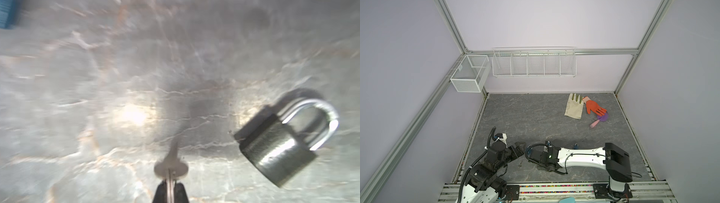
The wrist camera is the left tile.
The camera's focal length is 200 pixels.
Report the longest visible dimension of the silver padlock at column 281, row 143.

Best guess, 5.2 centimetres.

